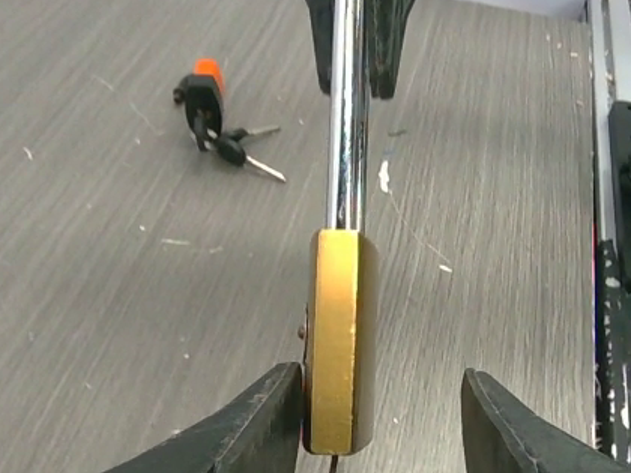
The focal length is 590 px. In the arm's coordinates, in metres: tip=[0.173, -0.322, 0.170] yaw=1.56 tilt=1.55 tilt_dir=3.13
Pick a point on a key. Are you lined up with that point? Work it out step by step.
Key: pixel (229, 149)
Where the gripper would land if it went straight down: (379, 377)
Error right in the picture ~ -0.099 m
Error up in the picture ~ 0.256 m
Picture right, in the arm's axes = (cos(yaw), sin(yaw)) = (cos(1.56), sin(1.56)) = (0.011, 1.000)
Picture up, in the arm's axes = (-sin(yaw), cos(yaw)) = (-1.000, 0.011)
Move = error right * picture right + error up * picture up = -0.099 * (0.011, 1.000) + 0.256 * (-1.000, 0.011) = (-0.257, -0.096) m
New position = tip + move = (0.173, -0.322) + (-0.257, -0.096) = (-0.084, -0.418) m
Length of the move = sqrt((-0.257)**2 + (-0.096)**2) = 0.274 m
Lined up (within 0.02 m)? 0.274 >= 0.02, so no
